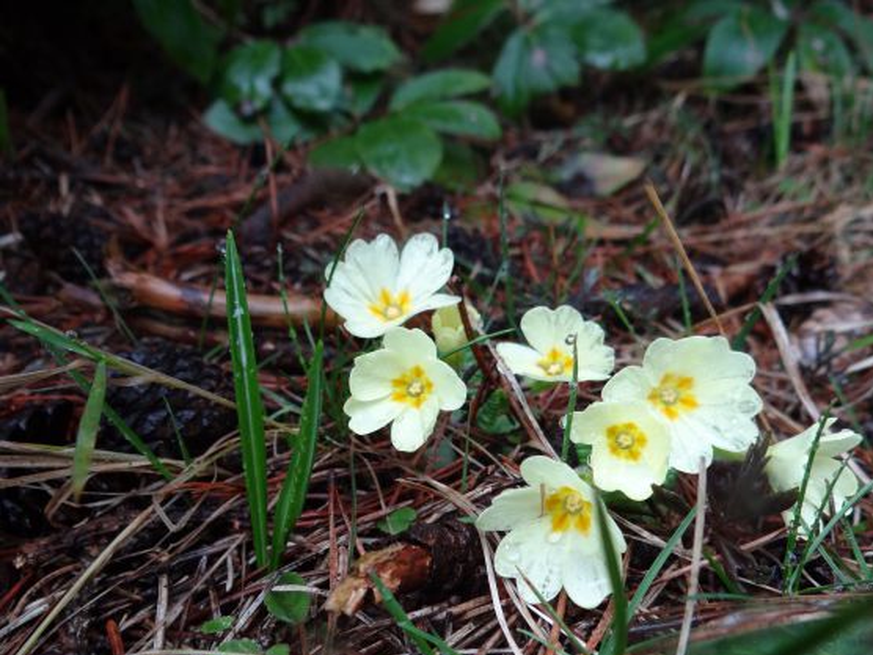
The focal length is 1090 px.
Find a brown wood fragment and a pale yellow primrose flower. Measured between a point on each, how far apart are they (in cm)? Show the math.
Brown wood fragment: pixel (390, 574), depth ≈ 22.4 cm
Pale yellow primrose flower: pixel (693, 396), depth ≈ 23.4 cm
Difference across the image ≈ 7.3 cm
Depth difference = 23.4 - 22.4 = 1.0 cm
Distance = sqrt(difference across the image^2 + depth difference^2) = sqrt(7.3^2 + 1.0^2) = 7.4 cm
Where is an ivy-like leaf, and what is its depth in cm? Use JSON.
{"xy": [354, 44], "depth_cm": 39.3}
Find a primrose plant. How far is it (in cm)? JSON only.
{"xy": [613, 428], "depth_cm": 22.6}
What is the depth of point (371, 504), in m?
0.253
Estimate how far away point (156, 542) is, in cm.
24.4
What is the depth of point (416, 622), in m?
0.228
